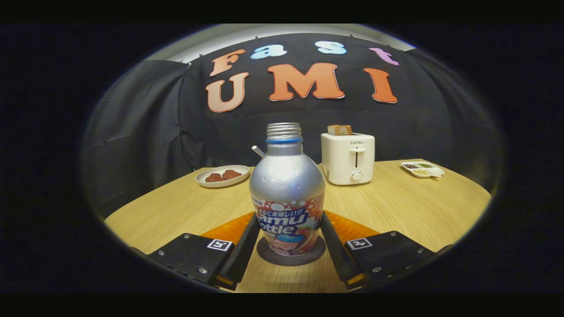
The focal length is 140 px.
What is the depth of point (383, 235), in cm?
7.1
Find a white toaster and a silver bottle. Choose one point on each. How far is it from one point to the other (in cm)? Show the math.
White toaster: at (347, 150), depth ≈ 35.4 cm
Silver bottle: at (287, 186), depth ≈ 10.0 cm
Difference across the image ≈ 17.3 cm
Depth difference = 35.4 − 10.0 = 25.4 cm
Distance = √(difference across the image² + depth difference²) = √(17.3² + 25.4²) = 30.7 cm
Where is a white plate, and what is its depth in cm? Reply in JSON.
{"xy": [239, 168], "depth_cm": 58.7}
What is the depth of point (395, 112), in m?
0.563
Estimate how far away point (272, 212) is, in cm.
10.6
